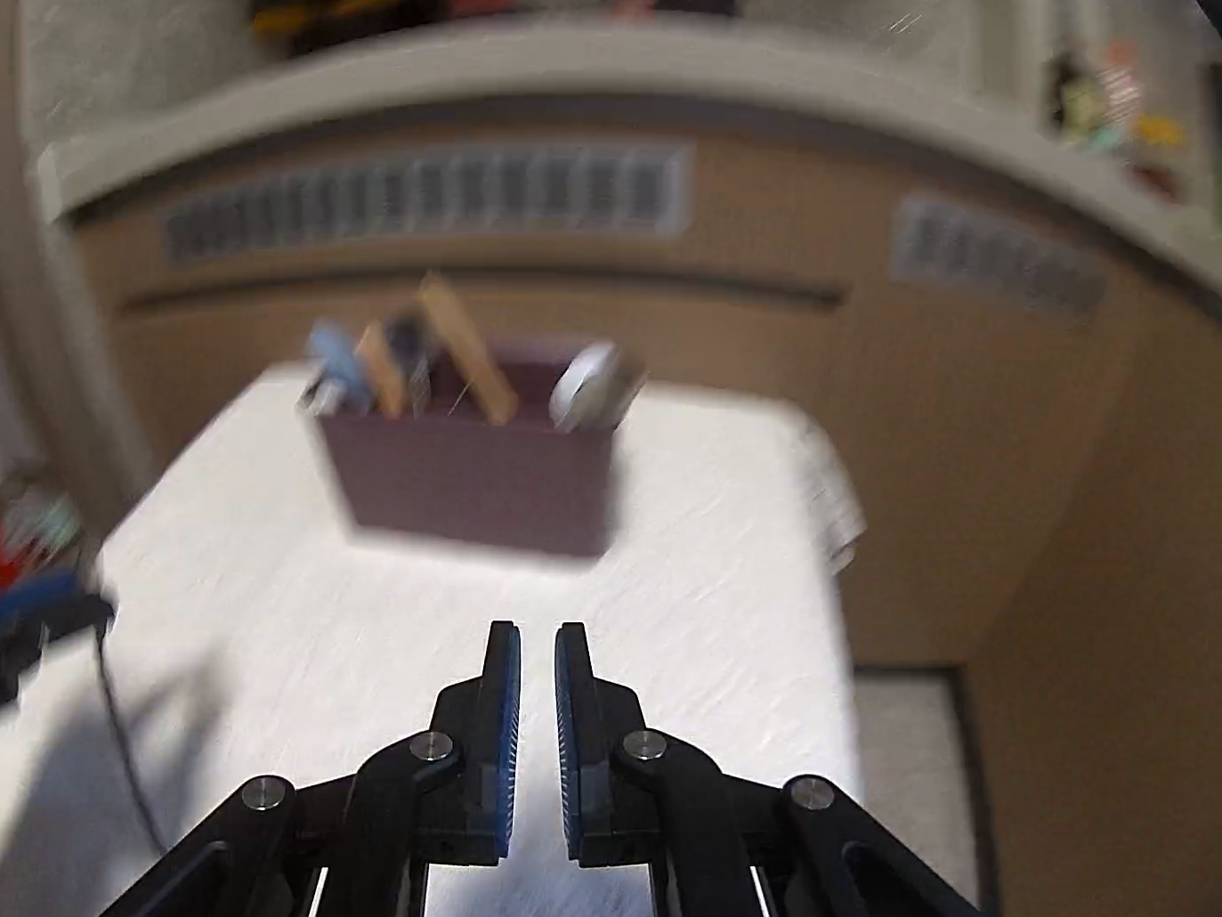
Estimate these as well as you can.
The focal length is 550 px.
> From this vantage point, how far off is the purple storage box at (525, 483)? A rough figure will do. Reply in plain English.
The estimated depth of the purple storage box at (525, 483) from the camera is 294 mm.
